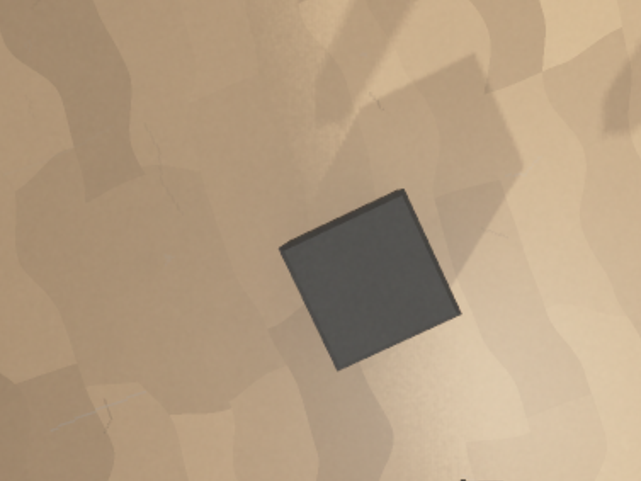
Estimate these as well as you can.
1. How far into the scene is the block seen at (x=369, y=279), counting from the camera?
6.7in.
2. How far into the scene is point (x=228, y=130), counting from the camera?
8.0in.
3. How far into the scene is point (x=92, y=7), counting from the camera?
8.0in.
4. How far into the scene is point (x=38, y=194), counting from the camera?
8.1in.
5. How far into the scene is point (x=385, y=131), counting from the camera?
7.9in.
